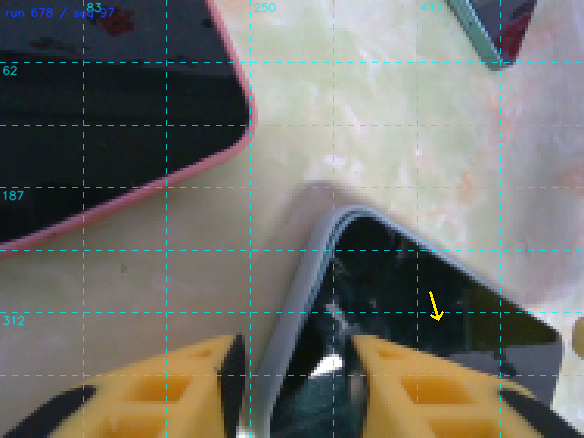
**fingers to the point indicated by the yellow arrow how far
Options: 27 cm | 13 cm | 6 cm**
6 cm

